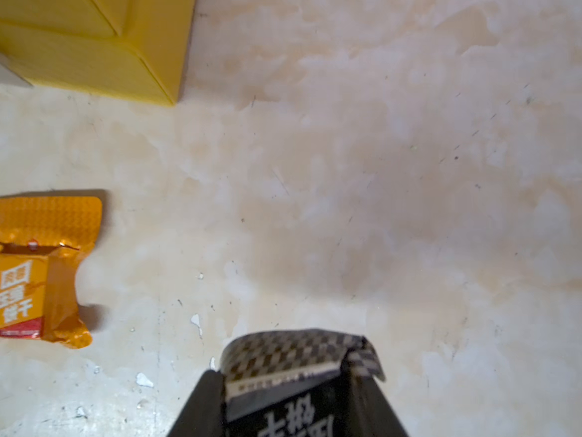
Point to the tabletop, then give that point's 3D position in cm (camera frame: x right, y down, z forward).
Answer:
(489, 168), at (12.9, -3.1, 21.9)

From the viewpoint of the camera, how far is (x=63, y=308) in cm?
19.0

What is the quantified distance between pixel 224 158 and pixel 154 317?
99mm

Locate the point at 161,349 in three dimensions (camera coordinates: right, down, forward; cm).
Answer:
(-7.7, 7.2, 20.3)

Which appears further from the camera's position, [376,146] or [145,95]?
[376,146]

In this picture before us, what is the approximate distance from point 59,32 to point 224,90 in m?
0.096

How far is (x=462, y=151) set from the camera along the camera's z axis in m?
0.219

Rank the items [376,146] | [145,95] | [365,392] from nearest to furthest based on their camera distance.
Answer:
[365,392]
[145,95]
[376,146]

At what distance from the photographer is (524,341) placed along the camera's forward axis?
21.8 cm

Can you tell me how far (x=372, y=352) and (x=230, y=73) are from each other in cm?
17.9

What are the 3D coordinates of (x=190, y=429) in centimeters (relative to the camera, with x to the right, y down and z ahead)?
(-2.1, 4.1, 7.3)

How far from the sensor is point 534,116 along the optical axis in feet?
0.730

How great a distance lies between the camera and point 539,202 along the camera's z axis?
0.221 meters

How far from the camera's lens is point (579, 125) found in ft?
0.737

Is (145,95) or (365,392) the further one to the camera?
(145,95)

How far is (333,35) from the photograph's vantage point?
0.706 ft

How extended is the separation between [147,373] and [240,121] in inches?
6.01

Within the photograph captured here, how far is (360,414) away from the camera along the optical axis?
78 mm

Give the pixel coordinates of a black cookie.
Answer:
(297,354)
